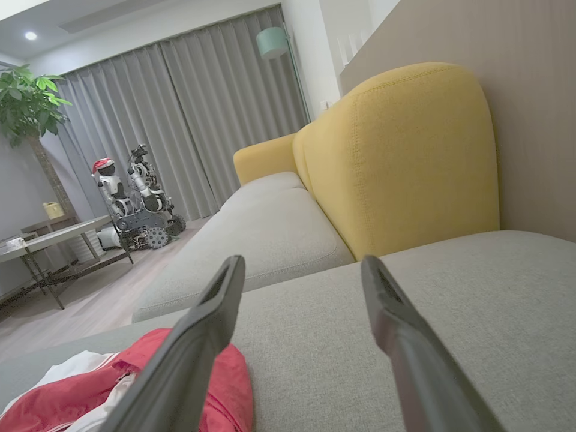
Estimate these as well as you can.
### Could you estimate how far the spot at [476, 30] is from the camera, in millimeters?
592

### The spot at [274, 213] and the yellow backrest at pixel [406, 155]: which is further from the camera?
spot at [274, 213]

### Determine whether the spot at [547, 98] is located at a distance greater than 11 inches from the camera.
yes

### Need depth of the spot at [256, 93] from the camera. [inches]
141.4

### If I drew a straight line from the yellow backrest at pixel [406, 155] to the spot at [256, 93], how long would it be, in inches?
131.4

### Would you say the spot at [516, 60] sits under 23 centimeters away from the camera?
no

